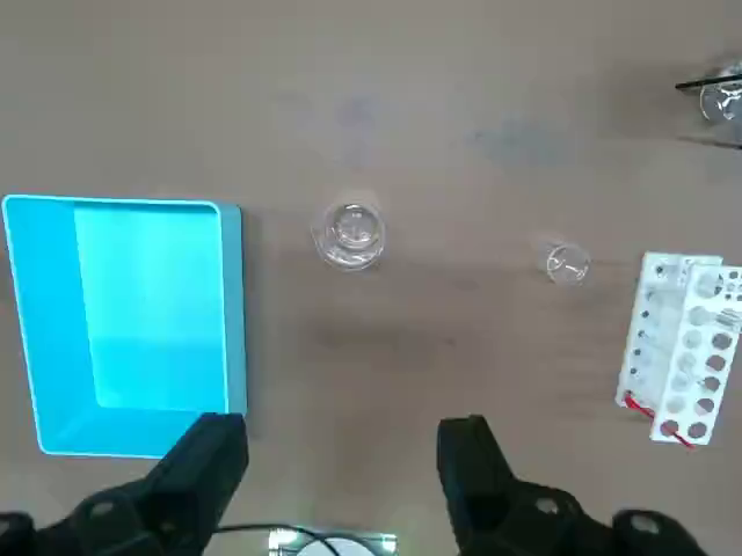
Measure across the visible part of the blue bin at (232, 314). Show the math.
Real span: about 33.8 cm
Edge pixels: (122, 199), (127, 456)
Apparent span = sqrt((127 - 122)^2 + (456 - 199)^2) = 257 px
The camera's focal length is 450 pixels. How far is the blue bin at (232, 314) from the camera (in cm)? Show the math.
Depth = focal length * real span / apparent span = 450 * 33.8 / 257 = 59.2 cm
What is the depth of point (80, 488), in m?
0.70
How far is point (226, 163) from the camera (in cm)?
57.5
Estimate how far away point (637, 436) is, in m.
0.65
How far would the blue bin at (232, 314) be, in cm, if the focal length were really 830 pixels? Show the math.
Depth = focal length * real span / apparent span = 830 * 33.8 / 257 = 109.2 cm
